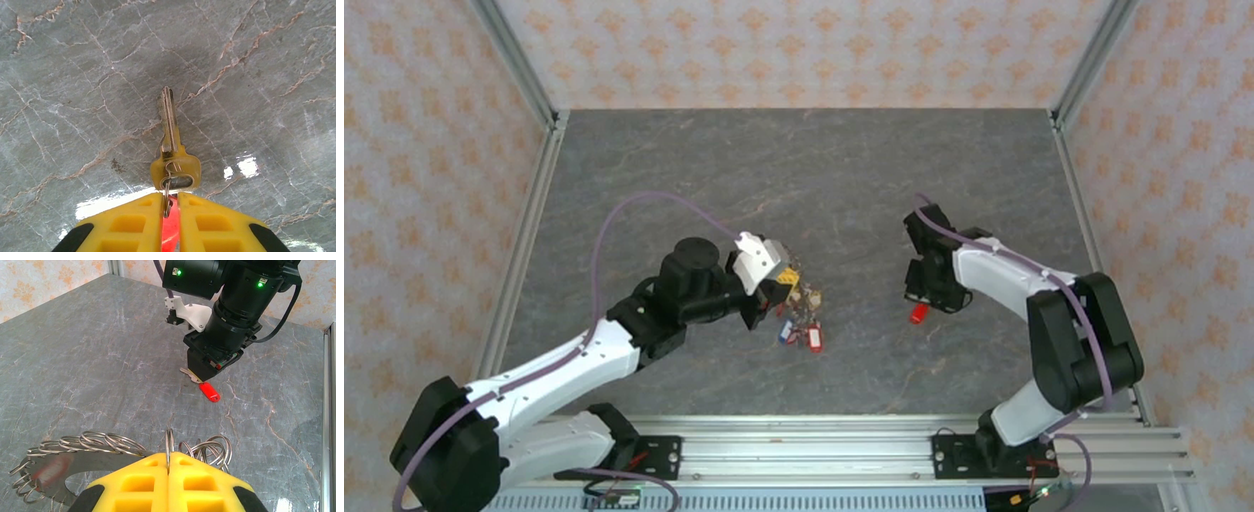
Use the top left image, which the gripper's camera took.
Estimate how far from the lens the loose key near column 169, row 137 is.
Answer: 0.097 m.
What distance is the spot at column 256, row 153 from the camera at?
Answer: 0.100 m.
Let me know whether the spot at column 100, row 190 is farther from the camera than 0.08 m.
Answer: Yes.
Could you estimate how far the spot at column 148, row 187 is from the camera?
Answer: 0.106 m.
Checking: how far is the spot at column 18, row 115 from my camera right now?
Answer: 0.099 m.
